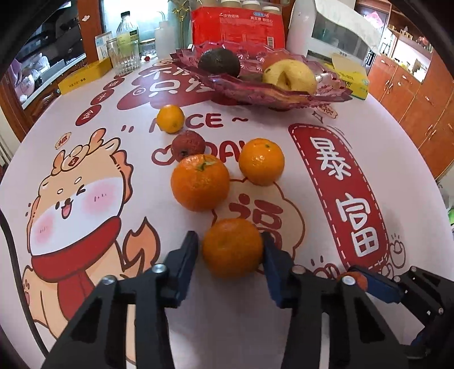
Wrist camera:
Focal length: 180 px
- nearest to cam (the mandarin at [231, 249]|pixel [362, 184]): The mandarin at [231, 249]
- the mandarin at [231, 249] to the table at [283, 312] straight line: 69 millimetres
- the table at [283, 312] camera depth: 101 millimetres
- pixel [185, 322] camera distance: 94 millimetres
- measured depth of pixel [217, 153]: 175 millimetres
